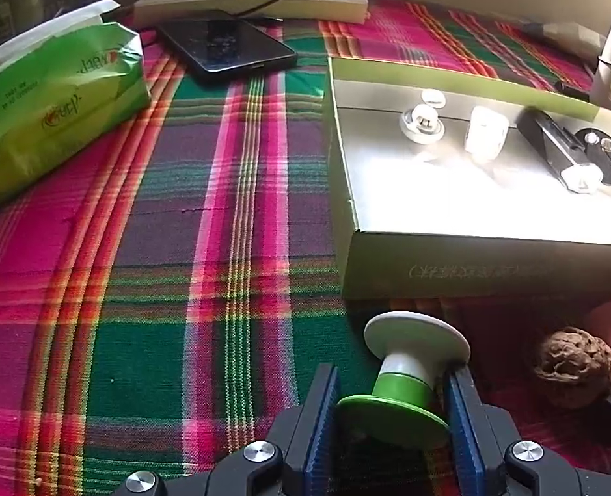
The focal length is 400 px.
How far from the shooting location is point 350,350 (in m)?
0.136

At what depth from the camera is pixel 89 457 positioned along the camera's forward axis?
106 millimetres

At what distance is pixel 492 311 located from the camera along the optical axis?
0.147 meters

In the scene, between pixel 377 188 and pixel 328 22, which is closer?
pixel 377 188

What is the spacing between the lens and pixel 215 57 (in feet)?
0.894

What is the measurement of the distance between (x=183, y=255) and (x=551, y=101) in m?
0.253

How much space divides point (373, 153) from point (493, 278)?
101 mm

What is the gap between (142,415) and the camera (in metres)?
0.117

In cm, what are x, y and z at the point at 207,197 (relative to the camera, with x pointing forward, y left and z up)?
(18.4, 4.7, 2.3)

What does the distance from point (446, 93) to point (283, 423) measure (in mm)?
219

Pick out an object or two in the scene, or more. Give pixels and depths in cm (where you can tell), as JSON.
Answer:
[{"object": "tissue pack", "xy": [41, 111]}, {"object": "spool", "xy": [405, 384], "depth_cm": 10.2}, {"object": "table", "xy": [98, 319], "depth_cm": 14.0}]

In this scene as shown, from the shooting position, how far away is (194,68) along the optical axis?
10.61 inches

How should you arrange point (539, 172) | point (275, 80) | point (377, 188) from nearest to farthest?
point (377, 188), point (539, 172), point (275, 80)

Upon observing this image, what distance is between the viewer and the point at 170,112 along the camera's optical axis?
0.234 metres

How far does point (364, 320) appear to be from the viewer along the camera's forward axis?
0.144 metres

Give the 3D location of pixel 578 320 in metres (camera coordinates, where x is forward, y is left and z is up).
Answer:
(0.143, -0.118, -0.031)

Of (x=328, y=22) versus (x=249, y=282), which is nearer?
(x=249, y=282)

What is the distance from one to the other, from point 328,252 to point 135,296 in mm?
81
